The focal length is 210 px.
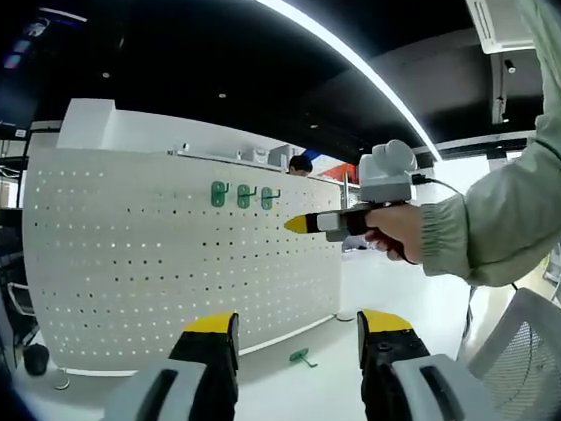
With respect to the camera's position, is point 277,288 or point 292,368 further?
point 277,288

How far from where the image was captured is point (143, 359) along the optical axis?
233 millimetres

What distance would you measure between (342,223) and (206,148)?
296.6cm

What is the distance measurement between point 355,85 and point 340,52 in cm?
109.0

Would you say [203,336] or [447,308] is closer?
[203,336]

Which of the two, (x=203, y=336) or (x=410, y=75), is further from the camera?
(x=410, y=75)

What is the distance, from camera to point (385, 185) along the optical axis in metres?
0.22

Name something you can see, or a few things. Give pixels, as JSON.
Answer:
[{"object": "white counter", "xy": [292, 400]}]

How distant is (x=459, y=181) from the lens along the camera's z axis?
3.86 m

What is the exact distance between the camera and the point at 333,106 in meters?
2.94

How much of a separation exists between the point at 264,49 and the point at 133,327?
2.54m

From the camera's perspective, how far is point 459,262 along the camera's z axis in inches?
5.68

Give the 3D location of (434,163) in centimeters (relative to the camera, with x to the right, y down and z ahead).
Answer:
(403.0, -127.8, 441.3)

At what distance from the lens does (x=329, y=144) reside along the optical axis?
4013mm

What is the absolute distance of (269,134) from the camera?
340.3cm

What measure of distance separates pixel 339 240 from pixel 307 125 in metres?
3.48

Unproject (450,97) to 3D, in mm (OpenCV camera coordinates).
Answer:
(2661, -1848, 2188)

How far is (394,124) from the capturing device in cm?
332.4
